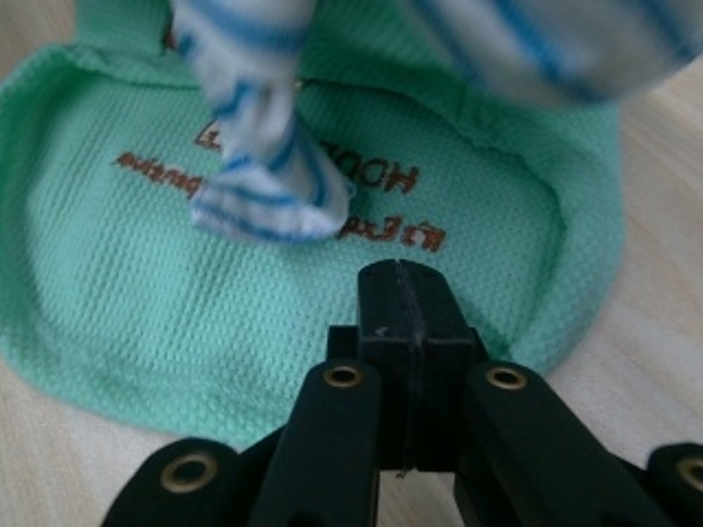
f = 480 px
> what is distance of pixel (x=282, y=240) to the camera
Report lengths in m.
0.120m
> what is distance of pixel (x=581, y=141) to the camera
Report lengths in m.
0.124m
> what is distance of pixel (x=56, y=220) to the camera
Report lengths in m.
0.133m
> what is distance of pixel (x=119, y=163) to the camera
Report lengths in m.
0.138m
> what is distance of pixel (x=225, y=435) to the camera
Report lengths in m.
0.090m
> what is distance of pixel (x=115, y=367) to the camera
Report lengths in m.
0.116m
